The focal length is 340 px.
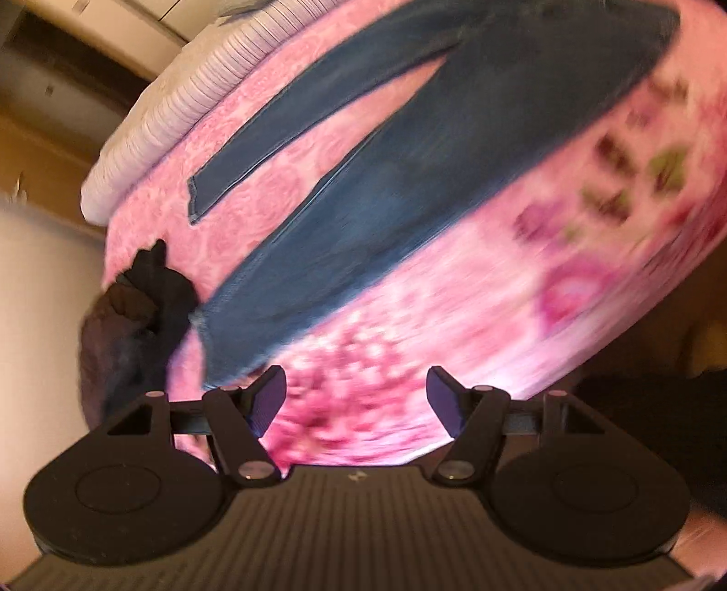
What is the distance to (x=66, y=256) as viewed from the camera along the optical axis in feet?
4.247

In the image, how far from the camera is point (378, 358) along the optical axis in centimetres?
32.6

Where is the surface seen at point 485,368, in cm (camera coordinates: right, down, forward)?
(10.4, 6.2, 27.4)

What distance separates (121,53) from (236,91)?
4.488 feet

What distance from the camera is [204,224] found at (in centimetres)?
56.6

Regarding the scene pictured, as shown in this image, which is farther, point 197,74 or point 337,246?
point 197,74

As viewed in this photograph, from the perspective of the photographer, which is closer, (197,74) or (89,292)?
(197,74)

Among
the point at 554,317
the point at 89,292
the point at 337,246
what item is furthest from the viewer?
the point at 89,292

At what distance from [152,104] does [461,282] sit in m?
0.961

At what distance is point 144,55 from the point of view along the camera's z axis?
1.277 m

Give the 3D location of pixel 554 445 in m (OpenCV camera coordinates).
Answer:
(0.043, 0.033, 0.062)

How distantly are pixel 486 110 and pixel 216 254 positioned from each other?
0.445 meters

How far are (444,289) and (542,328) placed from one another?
98 mm

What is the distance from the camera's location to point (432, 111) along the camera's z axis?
360mm

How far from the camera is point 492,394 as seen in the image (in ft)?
0.302

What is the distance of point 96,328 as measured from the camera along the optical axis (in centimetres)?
50.9

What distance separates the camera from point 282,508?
4.9 cm

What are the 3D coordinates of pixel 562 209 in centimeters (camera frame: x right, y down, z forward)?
(18.5, -7.9, 27.0)

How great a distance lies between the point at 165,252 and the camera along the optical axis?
61.8cm

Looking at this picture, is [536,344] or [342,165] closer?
[536,344]

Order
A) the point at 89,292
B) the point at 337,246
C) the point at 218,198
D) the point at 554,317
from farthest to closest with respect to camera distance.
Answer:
the point at 89,292
the point at 218,198
the point at 337,246
the point at 554,317

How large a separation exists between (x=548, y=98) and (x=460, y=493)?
394 mm

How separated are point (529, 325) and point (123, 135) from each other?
1126 mm
